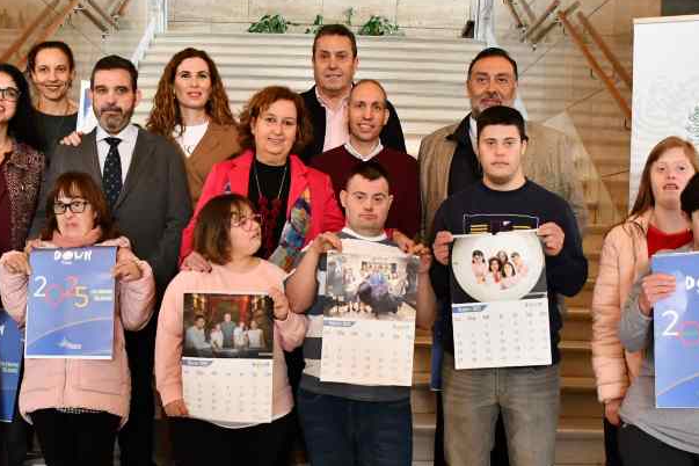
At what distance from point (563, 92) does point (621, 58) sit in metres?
1.31

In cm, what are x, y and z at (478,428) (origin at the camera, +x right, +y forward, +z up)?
(45, 377, -68)

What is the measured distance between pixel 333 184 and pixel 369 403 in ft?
2.88

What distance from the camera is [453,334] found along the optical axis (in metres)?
3.68

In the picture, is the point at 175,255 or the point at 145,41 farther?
the point at 145,41

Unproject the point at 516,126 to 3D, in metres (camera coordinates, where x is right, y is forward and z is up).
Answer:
(0.55, 3.66, 0.35)

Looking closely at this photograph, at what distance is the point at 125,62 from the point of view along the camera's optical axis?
4233 mm

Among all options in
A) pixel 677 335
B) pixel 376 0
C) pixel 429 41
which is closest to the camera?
pixel 677 335

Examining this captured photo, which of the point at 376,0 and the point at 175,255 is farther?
the point at 376,0

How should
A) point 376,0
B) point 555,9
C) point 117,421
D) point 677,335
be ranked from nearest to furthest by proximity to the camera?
point 677,335, point 117,421, point 555,9, point 376,0

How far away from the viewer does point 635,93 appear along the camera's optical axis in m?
4.09

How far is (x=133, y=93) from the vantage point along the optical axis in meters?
4.17

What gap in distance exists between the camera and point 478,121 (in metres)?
3.80

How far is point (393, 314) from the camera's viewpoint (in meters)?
3.70

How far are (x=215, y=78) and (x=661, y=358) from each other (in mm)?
2143

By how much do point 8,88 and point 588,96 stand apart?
471 cm

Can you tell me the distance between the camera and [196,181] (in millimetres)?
4338

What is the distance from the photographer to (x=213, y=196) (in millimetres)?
3932

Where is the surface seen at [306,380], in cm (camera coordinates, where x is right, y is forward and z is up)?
(-15, 381, -53)

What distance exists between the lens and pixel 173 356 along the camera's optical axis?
3761 millimetres

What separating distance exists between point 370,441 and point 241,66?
269 inches

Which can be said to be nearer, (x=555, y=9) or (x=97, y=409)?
(x=97, y=409)

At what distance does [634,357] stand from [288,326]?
3.84 feet
